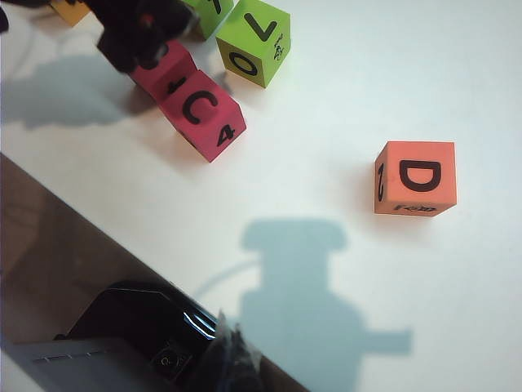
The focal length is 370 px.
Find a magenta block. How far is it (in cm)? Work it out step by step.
Position in the image: (204, 113)
Edge pixels: (178, 87), (231, 142)
Size in the image = √((231 - 178)² + (142 - 87)²) = 76 px
Actual size ≈ 6.8 cm
Depth = focal length × actual size / size in the image = 370 × 6.8 / 76 = 33.1 cm
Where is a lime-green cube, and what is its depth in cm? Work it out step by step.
Position in the image: (253, 38)
Edge pixels: (224, 23), (285, 55)
Size in the image = √((285 - 224)² + (55 - 23)²) = 69 px
Actual size ≈ 6.7 cm
Depth = focal length × actual size / size in the image = 370 × 6.7 / 69 = 35.9 cm
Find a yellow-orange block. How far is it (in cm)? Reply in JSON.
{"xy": [416, 180], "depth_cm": 28.9}
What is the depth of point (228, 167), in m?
0.36
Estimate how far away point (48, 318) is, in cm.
111.7
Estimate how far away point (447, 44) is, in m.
0.37
